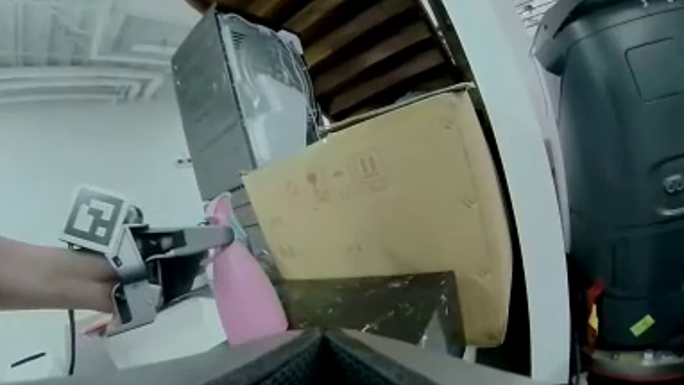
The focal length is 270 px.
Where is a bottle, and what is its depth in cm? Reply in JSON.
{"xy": [242, 294], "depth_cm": 33.0}
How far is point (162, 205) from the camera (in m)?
2.484
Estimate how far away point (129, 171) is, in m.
2.292
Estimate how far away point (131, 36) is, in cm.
176.5
